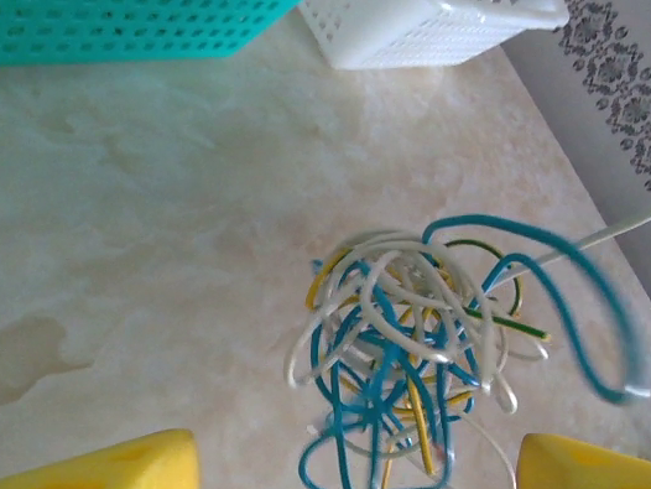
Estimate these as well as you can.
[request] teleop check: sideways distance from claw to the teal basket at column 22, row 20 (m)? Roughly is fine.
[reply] Just about 0.13 metres to the left.
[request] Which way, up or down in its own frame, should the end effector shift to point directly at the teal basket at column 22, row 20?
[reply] For pointing at the teal basket at column 22, row 20, the required vertical shift in gripper coordinates is up.
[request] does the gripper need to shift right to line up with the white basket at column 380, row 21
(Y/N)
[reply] Y
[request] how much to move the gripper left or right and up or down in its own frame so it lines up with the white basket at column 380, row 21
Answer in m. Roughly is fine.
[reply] It's 0.01 metres to the right and 0.08 metres up.
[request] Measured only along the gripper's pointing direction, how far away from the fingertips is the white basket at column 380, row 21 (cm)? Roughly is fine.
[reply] 28 centimetres.
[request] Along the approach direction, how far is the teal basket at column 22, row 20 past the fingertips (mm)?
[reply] 139 millimetres or so.
